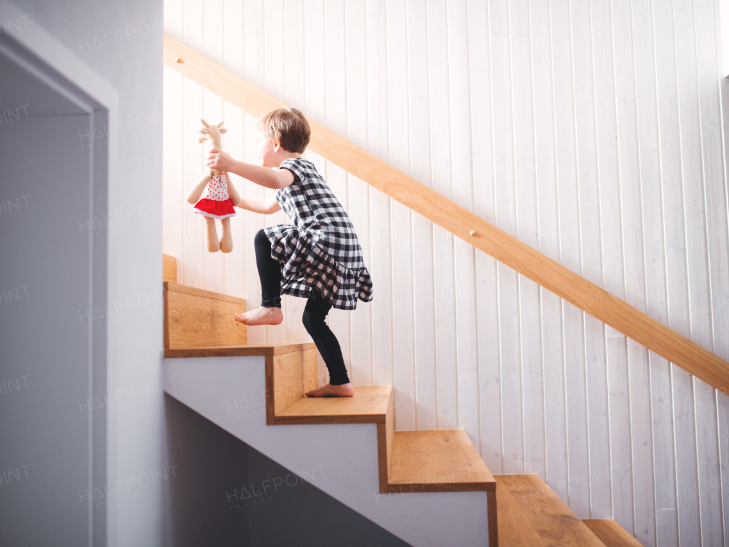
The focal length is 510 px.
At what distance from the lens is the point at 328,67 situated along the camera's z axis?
2.11 m

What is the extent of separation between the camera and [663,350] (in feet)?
6.10

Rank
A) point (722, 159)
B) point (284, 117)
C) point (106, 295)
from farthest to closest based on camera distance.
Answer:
point (722, 159) > point (284, 117) > point (106, 295)

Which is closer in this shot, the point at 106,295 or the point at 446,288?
the point at 106,295

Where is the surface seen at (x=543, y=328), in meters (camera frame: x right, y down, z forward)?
(0.69, 0.21, 1.96)

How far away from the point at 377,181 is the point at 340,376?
76 cm

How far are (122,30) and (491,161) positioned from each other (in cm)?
136

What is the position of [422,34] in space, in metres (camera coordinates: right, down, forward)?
(0.24, -0.98, 2.09)

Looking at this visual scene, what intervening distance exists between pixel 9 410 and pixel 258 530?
1.16m

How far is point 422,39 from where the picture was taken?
82.3 inches

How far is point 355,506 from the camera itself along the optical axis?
1.34 meters

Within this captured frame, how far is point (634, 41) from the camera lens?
2.05 metres

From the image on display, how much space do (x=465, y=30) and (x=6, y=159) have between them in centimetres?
170

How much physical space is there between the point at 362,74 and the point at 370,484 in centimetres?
157

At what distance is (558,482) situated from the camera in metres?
1.91

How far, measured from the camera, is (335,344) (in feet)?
5.39

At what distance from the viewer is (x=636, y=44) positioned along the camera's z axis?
6.71ft

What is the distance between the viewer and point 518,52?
2067mm

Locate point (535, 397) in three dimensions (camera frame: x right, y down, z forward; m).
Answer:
(0.65, 0.47, 1.95)

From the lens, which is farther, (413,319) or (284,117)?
(413,319)

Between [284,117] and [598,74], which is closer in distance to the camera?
[284,117]

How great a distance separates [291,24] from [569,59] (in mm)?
1153

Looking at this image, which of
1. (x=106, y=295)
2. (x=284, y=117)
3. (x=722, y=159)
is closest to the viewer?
(x=106, y=295)
